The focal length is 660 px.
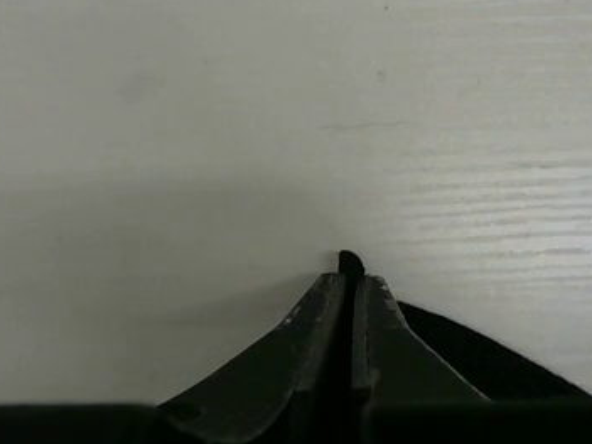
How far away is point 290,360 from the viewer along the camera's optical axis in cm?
9.4

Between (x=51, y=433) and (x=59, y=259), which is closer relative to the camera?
(x=51, y=433)

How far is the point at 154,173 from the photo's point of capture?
0.525 ft

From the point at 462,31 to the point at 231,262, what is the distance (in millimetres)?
78

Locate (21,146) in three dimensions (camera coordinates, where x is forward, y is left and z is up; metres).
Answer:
(0.163, 0.064, 0.018)

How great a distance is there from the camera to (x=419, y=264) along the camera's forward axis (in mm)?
154

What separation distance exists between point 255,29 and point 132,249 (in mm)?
60

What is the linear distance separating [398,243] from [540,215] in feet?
0.11

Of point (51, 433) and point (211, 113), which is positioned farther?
point (211, 113)

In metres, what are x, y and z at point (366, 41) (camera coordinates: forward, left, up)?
(0.157, -0.017, 0.043)

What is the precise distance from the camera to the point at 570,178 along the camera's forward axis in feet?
0.50

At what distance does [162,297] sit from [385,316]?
6.6cm

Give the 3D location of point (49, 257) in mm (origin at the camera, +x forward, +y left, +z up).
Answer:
(161, 57, -8)

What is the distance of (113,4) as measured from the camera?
6.40 inches

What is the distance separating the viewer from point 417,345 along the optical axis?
97mm

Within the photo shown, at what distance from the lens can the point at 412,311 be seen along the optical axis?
0.15 meters

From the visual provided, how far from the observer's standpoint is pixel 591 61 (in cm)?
15.3

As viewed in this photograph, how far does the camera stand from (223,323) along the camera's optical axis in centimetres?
15.7

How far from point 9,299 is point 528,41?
138 millimetres

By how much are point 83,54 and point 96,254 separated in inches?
1.87
